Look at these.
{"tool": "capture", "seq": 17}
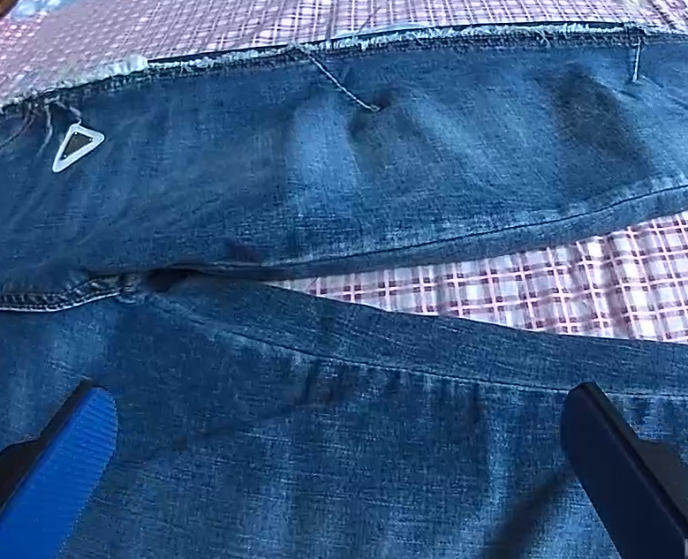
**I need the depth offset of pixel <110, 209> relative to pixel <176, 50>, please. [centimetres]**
-14 cm

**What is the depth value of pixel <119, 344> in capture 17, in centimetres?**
25 cm

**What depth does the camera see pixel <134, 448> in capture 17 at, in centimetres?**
22 cm

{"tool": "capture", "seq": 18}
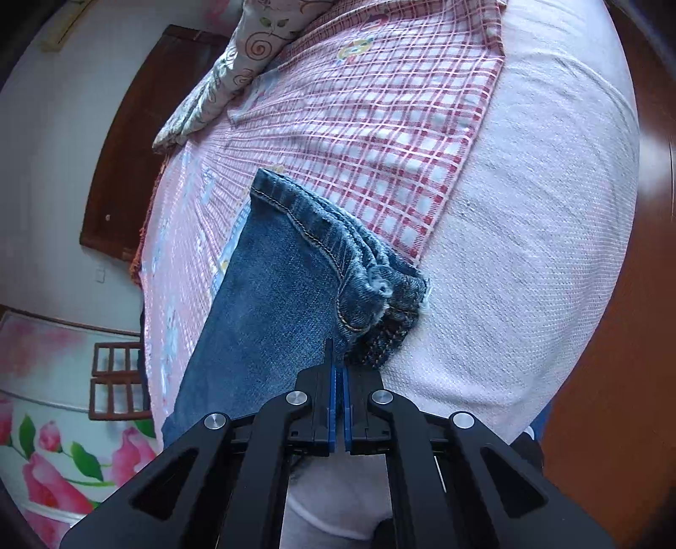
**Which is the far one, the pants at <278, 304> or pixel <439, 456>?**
the pants at <278, 304>

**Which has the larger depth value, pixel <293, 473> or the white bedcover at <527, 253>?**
pixel <293, 473>

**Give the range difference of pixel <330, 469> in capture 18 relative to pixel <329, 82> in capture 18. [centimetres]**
-5 cm

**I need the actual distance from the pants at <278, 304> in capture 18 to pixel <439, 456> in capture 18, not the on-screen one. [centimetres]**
13 cm

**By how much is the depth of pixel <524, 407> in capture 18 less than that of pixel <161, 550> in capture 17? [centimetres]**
11 cm

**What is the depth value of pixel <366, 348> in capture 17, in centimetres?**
23 cm

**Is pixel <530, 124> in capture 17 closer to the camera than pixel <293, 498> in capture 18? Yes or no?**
no

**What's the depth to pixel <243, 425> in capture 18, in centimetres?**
7 cm

